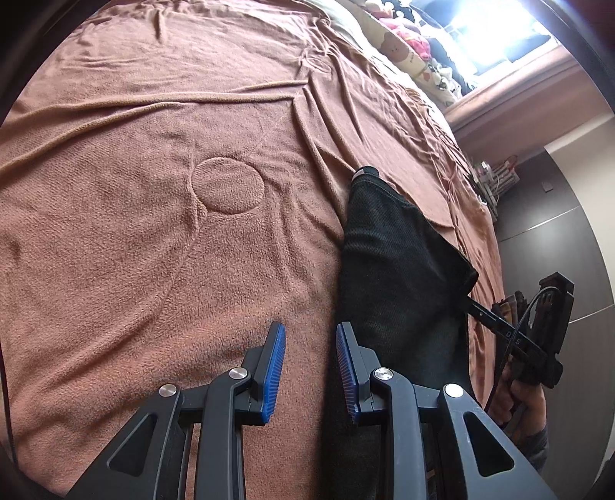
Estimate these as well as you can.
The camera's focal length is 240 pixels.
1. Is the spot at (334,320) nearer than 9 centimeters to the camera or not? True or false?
False.
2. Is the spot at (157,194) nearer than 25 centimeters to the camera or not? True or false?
True.
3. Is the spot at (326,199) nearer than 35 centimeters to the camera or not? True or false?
True.
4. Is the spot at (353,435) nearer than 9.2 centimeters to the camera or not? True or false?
False.
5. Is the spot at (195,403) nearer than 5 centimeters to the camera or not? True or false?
False.
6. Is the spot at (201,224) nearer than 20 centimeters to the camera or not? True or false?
True.
